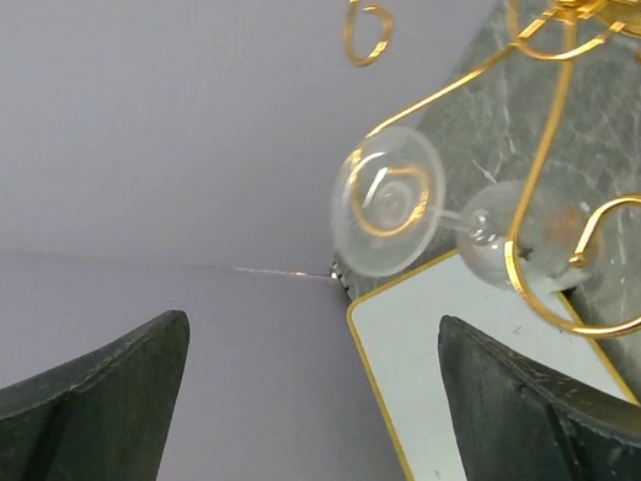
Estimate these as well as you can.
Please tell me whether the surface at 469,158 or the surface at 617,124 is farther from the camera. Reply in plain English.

Between the surface at 469,158 and the surface at 617,124, the one lying at greater depth is the surface at 469,158.

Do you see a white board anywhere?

Yes

